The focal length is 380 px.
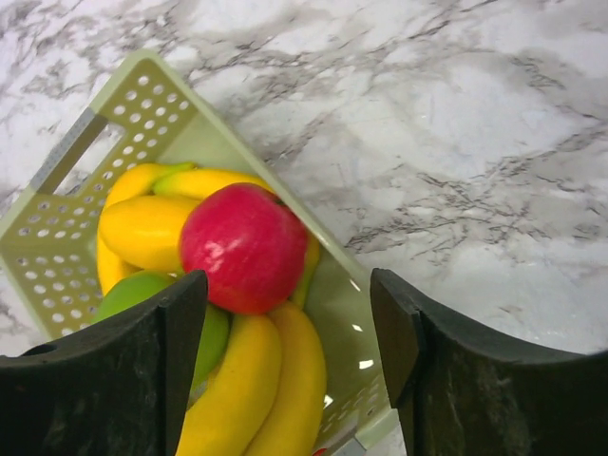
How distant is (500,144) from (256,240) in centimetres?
18.7

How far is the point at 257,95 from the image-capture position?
32.4cm

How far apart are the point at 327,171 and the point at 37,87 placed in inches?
13.69

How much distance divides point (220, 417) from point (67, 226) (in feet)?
0.798

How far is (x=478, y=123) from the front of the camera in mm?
270

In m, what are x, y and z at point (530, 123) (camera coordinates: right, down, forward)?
(0.157, -0.074, 0.259)

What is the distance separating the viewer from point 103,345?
0.075m

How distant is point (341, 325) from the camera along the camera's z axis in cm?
29.0

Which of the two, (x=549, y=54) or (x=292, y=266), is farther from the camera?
(x=549, y=54)

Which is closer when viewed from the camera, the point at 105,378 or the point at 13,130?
the point at 105,378

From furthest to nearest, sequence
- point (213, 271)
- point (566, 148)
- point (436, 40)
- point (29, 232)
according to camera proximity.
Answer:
point (29, 232), point (436, 40), point (566, 148), point (213, 271)

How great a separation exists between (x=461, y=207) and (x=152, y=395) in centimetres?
24.0

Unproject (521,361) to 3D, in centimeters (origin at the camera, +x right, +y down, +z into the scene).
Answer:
(2.9, 1.8, 5.0)

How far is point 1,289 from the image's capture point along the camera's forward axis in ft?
1.342

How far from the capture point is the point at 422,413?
89mm

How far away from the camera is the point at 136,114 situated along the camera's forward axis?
11.77 inches

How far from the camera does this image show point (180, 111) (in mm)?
322

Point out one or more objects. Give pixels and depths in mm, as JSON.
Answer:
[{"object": "red ball", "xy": [245, 247], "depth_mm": 211}]
